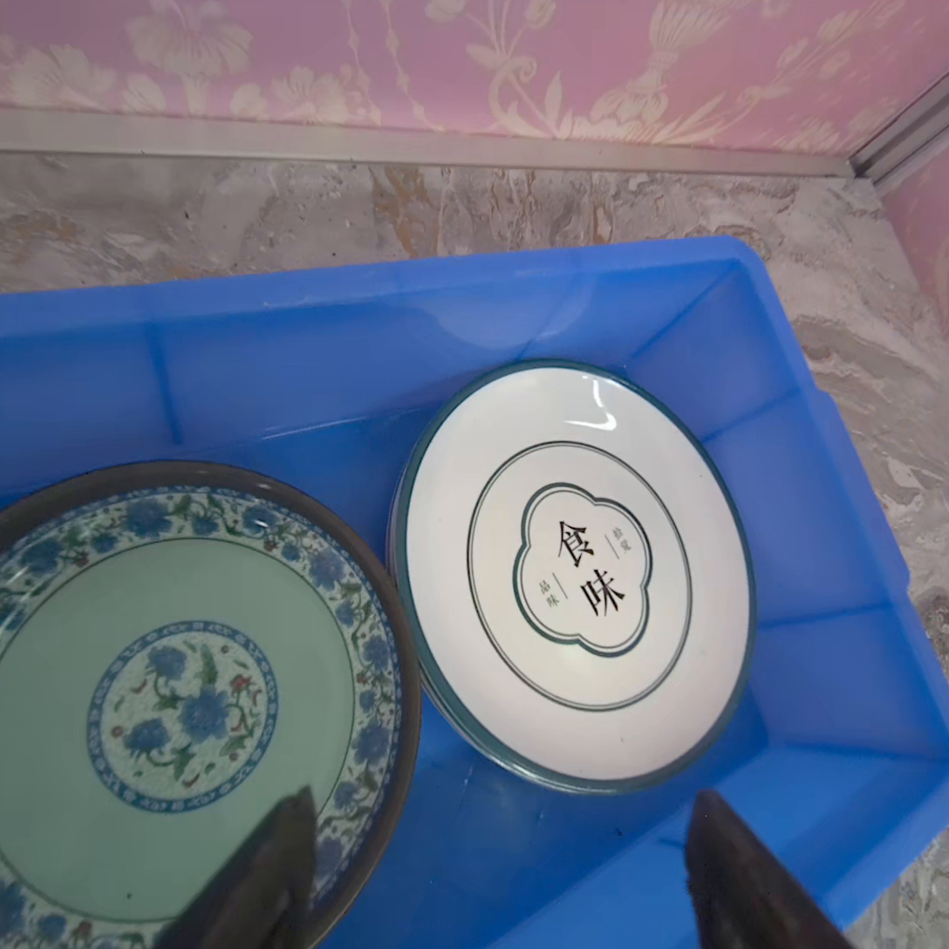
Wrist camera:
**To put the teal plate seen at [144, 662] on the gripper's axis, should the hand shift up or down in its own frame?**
down

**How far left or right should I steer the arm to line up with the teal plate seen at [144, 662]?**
0.112 m left

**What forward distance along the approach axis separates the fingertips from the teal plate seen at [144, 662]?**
0.084 m

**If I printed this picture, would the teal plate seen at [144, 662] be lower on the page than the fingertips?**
no

